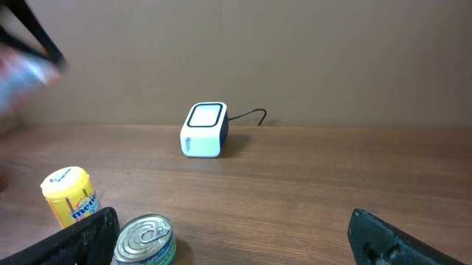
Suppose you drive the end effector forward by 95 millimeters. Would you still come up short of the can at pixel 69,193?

yes

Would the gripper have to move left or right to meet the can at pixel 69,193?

left

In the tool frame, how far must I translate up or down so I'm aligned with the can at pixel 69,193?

down 138 millimeters

